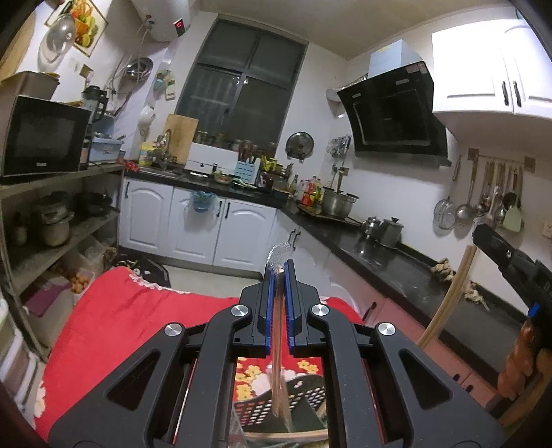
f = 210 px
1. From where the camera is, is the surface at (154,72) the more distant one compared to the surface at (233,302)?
Yes.
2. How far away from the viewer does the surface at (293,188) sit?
2107 millimetres.
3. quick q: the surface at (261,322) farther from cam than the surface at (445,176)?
No.
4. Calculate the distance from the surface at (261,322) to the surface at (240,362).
391 millimetres.
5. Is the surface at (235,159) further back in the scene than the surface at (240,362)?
Yes.
